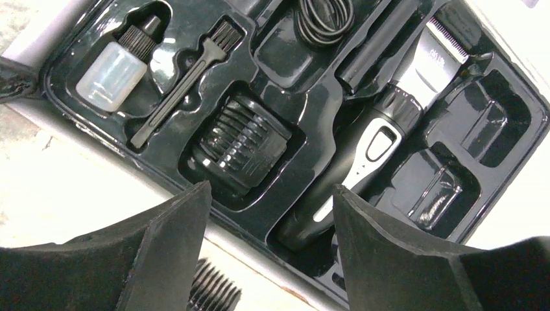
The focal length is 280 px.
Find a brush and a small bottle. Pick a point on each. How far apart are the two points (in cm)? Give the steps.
Brush: at (218, 45), depth ≈ 14.8 cm
Small bottle: at (115, 72), depth ≈ 13.8 cm
Gap across the image ≈ 5.2 cm
Depth gap = 14.8 - 13.8 = 1.0 cm
Distance = √(gap across the image² + depth gap²) = √(5.2² + 1.0²) = 5.3 cm
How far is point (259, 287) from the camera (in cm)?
22.2
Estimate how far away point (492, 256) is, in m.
0.04
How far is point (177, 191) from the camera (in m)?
0.15
